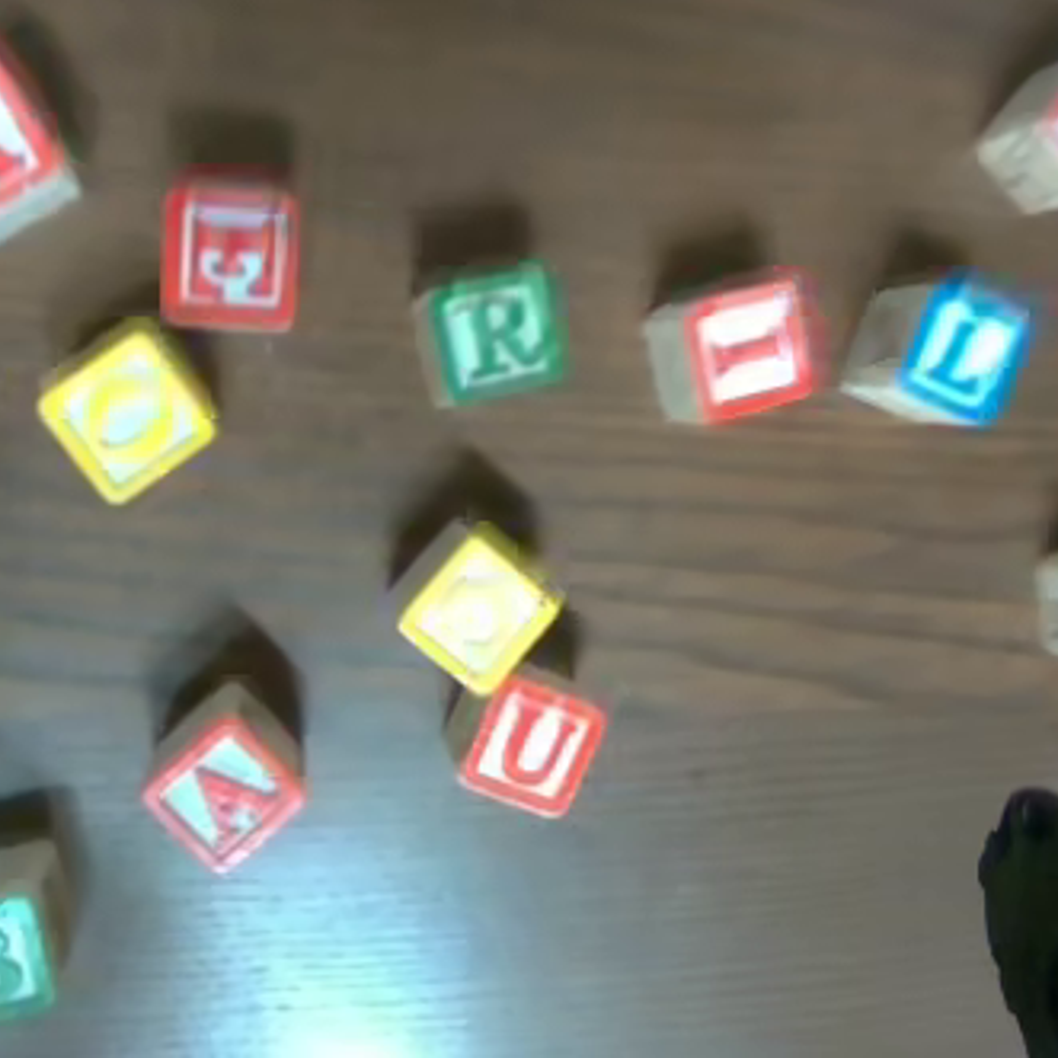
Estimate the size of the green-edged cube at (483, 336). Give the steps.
Real size ≈ 3.5 cm
Endpoints: (423, 348), (564, 320)
Size in pixels = √((564 − 423)² + (348 − 320)²) = 144 px
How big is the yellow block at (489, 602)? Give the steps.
Real size ≈ 3.2 cm
Endpoints: (439, 661), (522, 564)
Size in pixels = √((522 − 439)² + (661 − 564)²) = 128 px
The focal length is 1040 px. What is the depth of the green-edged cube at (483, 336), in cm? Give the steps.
Depth = focal length × real size ÷ size in pixels = 1040 × 3.5 ÷ 144 = 25.3 cm
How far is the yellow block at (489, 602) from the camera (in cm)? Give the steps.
Depth = focal length × real size ÷ size in pixels = 1040 × 3.2 ÷ 128 = 26.0 cm
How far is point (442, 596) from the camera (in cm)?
25.7
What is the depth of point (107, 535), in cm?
26.9
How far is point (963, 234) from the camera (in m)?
0.307
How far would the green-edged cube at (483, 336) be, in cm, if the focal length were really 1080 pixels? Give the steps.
Depth = focal length × real size ÷ size in pixels = 1080 × 3.5 ÷ 144 = 26.2 cm
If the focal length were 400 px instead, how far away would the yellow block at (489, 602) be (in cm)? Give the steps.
Depth = focal length × real size ÷ size in pixels = 400 × 3.2 ÷ 128 = 10.0 cm
